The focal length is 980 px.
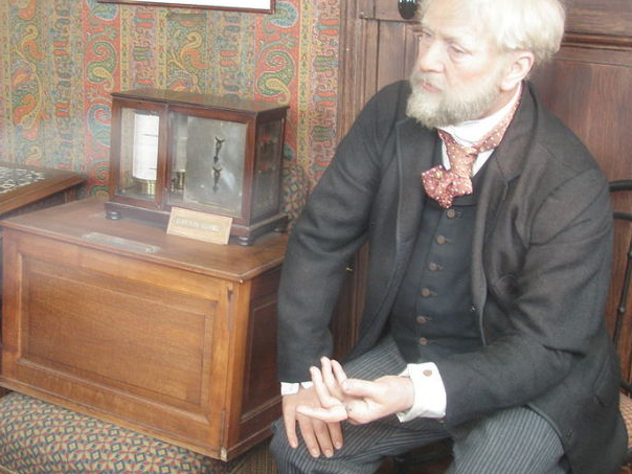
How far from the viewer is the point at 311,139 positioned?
114 inches

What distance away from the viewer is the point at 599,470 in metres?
2.19

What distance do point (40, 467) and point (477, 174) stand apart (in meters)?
1.37

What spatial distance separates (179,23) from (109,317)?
0.96 meters

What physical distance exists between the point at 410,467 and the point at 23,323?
1.17 meters

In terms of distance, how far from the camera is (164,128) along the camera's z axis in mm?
2729

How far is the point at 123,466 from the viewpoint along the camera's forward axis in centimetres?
250

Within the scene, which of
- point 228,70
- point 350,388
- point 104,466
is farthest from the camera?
point 228,70

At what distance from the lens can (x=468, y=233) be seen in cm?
224

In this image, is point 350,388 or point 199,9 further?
point 199,9

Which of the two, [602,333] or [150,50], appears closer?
[602,333]

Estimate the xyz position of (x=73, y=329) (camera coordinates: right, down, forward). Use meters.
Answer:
(-0.67, 0.26, 2.72)

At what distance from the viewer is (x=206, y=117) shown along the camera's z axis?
2674mm

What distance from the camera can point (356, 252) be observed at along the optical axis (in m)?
2.63

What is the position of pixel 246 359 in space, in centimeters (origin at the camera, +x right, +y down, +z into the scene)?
(-18, 32, 255)

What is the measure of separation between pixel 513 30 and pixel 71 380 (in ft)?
5.00

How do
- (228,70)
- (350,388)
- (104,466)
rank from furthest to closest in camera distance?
(228,70), (104,466), (350,388)

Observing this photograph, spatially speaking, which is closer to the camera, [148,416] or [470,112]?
[470,112]

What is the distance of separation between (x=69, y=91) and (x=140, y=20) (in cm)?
39

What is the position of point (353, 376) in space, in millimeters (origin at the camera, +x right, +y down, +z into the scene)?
(89, 337, 2407)

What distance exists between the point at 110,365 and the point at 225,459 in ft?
1.37

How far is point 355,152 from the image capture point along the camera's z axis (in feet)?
7.70

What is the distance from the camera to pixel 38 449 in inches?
102
